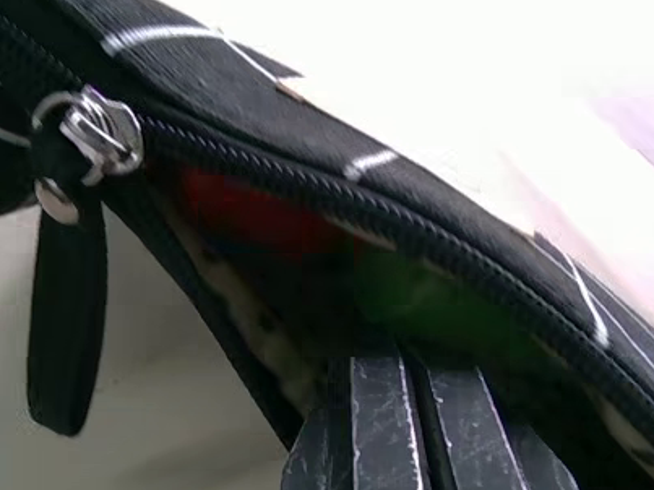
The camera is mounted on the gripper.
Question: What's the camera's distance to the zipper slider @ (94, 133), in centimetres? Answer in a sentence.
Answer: It's roughly 8.5 cm from the lens.

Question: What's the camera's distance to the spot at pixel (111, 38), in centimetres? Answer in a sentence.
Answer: It's roughly 9.2 cm from the lens.

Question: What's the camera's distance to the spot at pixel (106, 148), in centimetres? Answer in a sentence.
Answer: It's roughly 8.5 cm from the lens.

